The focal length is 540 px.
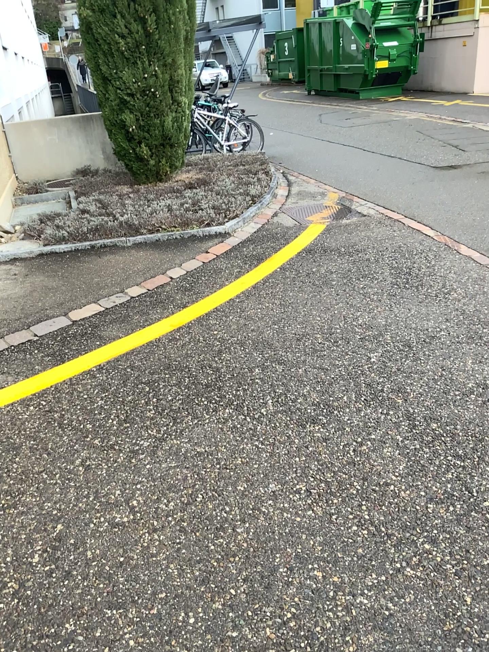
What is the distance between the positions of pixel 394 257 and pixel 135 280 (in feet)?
6.71

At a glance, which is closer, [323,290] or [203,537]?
[203,537]

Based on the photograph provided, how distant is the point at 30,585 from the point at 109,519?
1.07 ft

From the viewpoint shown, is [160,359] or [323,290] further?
[323,290]

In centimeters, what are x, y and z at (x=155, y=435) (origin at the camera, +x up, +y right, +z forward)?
(-52, -39, 241)

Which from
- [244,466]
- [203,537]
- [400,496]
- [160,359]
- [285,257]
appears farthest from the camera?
[285,257]

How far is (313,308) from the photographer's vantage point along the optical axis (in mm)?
3525

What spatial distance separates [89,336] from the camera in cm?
329

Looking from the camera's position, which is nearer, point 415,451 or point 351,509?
point 351,509

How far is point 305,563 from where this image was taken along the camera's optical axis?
1760 millimetres

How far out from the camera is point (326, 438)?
7.64 feet

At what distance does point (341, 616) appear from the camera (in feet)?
5.21

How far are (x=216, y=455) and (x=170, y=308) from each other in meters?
1.55

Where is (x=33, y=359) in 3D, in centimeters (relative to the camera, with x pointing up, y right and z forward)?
(-23, -119, 307)

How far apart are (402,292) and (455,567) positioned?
2.24 metres

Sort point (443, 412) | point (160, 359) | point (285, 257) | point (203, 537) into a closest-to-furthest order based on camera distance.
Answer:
point (203, 537) < point (443, 412) < point (160, 359) < point (285, 257)

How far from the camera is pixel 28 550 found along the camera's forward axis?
1.85m

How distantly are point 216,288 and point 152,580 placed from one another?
7.94ft

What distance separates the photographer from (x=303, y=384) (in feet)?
8.95

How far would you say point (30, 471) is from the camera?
2.20m

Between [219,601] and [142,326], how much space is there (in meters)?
2.01

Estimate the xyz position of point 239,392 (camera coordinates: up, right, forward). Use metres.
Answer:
(-0.37, -0.02, 2.69)

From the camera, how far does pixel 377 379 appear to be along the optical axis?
8.96ft
